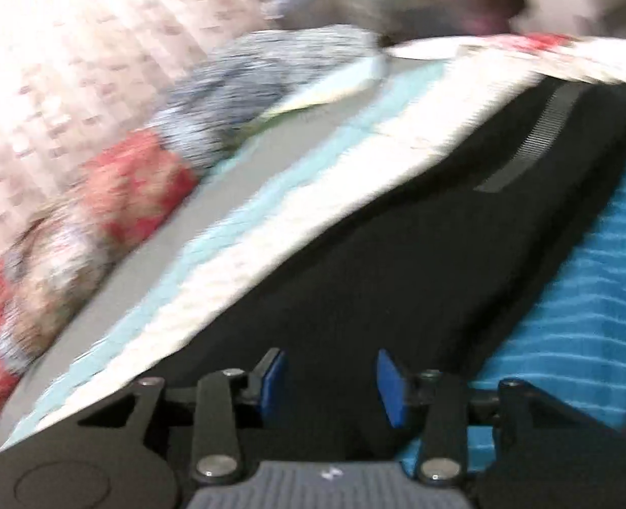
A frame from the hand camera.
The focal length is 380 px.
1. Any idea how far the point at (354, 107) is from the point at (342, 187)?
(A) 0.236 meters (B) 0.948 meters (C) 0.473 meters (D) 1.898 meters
(A)
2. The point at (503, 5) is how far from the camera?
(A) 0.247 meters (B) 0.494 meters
(B)
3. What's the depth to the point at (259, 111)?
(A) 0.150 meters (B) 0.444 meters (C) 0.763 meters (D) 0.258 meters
(C)
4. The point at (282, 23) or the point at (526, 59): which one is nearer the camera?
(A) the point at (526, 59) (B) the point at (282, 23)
(A)
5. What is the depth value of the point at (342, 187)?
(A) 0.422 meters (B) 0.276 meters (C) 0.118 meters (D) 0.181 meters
(A)
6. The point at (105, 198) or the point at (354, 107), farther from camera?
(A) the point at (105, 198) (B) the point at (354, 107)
(A)
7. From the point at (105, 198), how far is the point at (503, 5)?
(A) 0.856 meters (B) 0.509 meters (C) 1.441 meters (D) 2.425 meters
(A)
